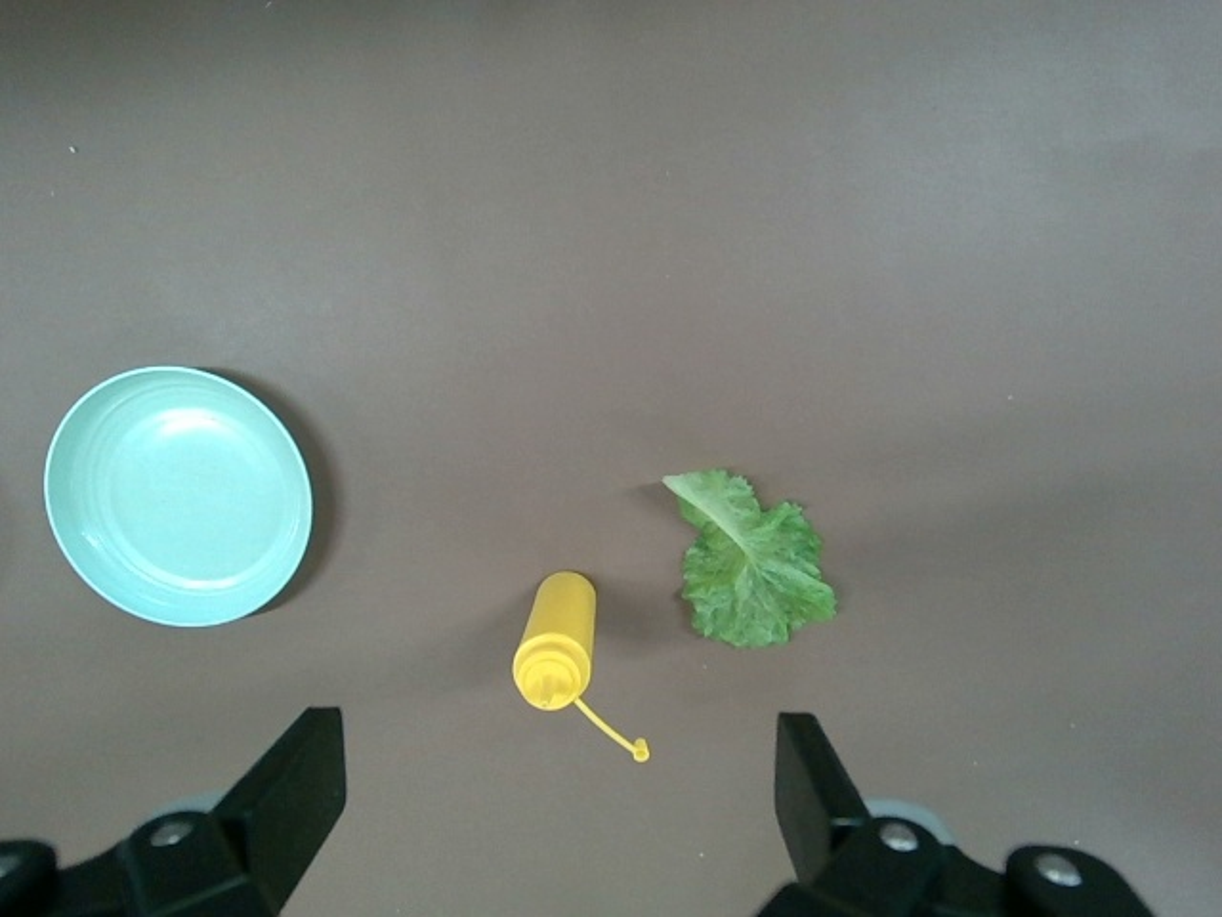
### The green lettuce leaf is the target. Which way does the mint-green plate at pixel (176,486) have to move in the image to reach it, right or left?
Right

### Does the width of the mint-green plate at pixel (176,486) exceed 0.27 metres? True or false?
False

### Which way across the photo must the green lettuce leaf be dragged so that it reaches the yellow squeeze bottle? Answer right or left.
Left

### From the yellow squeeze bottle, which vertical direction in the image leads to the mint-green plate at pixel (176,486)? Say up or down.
Up

